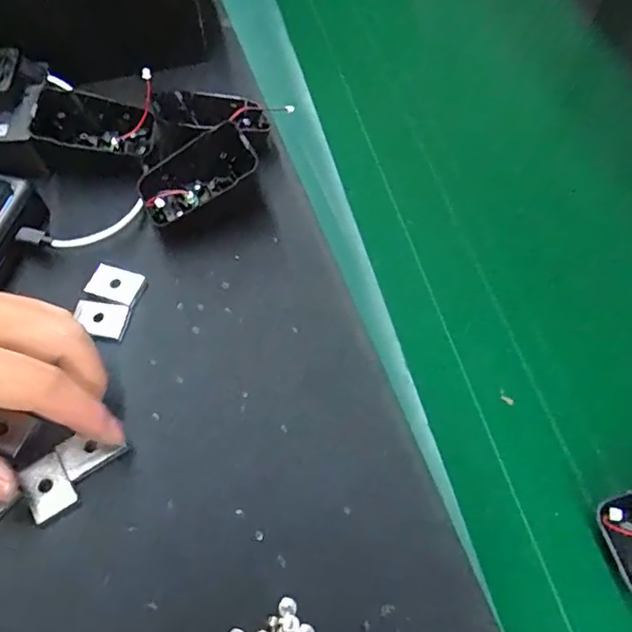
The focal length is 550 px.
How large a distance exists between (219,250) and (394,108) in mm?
474

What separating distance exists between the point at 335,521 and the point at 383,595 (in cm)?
3.6

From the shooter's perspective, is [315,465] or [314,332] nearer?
[315,465]

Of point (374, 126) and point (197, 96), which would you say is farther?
point (374, 126)

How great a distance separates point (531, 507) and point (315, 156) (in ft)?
0.800

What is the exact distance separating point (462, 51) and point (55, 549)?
53.9cm

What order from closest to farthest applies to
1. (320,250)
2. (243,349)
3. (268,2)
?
1. (243,349)
2. (320,250)
3. (268,2)

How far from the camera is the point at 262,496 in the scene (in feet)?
0.835

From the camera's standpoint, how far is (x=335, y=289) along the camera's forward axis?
0.310 m

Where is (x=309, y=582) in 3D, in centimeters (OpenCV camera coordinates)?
(-0.3, 11.4, 23.5)

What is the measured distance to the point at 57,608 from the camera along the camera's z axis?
0.229 m

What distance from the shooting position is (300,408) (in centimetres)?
27.4

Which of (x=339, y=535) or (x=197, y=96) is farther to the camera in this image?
(x=197, y=96)

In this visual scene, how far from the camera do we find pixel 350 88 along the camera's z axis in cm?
70.8

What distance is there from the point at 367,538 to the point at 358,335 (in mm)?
101

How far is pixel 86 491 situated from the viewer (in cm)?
25.3

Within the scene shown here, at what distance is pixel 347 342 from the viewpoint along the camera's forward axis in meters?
0.291

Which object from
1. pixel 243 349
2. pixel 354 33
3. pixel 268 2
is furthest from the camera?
pixel 354 33

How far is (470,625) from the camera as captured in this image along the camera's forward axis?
0.227 m

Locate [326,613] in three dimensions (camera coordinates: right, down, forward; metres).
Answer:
(0.005, 0.124, 0.229)

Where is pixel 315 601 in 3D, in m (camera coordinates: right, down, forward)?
(0.000, 0.120, 0.231)

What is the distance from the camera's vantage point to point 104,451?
0.259 m

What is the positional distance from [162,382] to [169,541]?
77 millimetres
